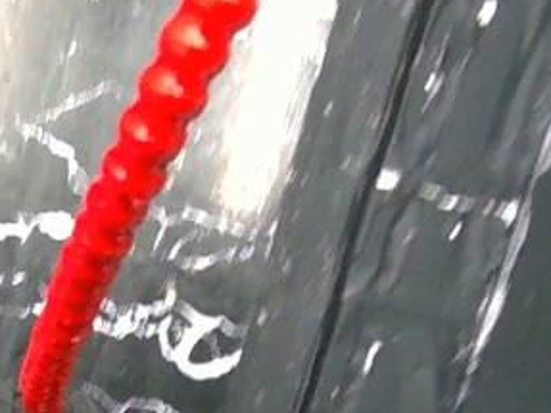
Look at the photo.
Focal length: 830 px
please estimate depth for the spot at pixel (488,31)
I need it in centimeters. Close to 38.6 centimeters.
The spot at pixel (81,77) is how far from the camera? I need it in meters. About 0.344 meters from the camera.
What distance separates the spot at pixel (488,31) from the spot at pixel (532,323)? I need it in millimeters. ~126 millimeters
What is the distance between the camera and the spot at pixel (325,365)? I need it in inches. Around 15.0 inches.
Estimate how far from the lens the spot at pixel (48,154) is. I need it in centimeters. Roughly 34.2 centimeters from the viewpoint.
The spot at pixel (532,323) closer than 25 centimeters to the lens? nope
